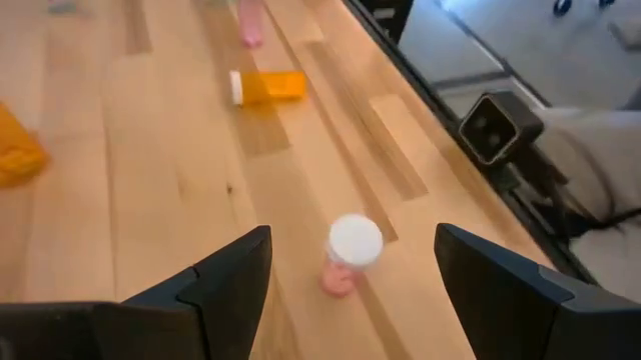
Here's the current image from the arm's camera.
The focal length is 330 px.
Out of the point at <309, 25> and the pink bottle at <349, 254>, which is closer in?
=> The pink bottle at <349, 254>.
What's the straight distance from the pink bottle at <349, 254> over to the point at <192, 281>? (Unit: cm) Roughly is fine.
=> Approximately 9 cm.
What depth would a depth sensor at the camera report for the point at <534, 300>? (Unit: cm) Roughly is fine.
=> Approximately 6 cm.
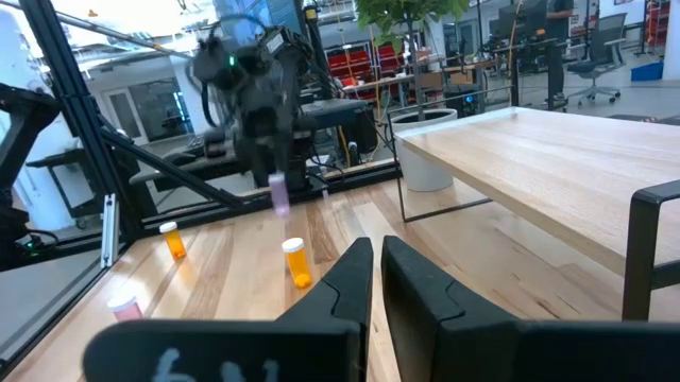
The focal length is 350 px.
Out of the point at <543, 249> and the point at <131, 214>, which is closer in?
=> The point at <543, 249>.
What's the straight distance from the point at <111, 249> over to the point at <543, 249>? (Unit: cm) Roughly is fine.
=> Approximately 72 cm.
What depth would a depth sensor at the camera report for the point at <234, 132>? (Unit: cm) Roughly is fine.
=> Approximately 54 cm.
